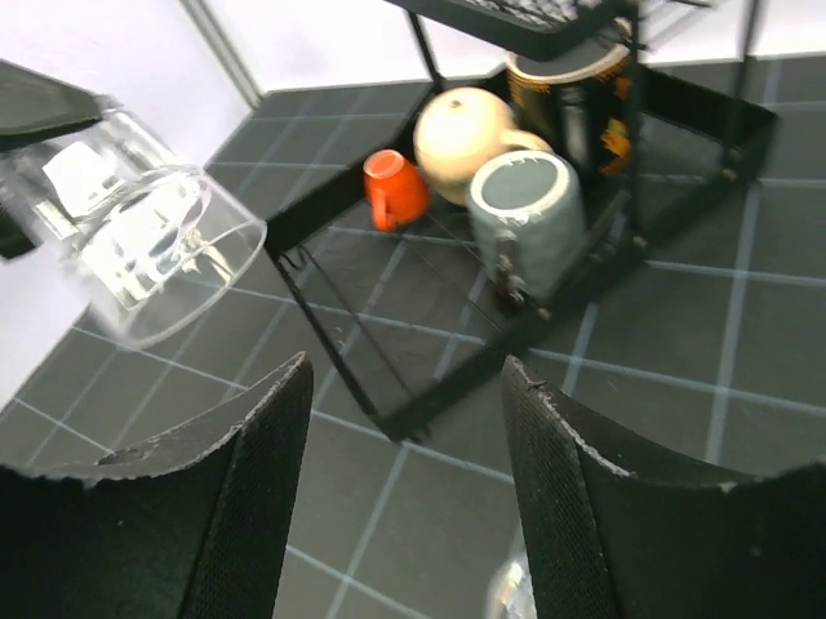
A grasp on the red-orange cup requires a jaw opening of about 5.9 cm.
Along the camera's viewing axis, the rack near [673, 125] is 51.2 cm out.
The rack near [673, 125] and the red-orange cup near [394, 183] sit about 29.2 cm from each other.
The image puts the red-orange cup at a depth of 50.7 cm.
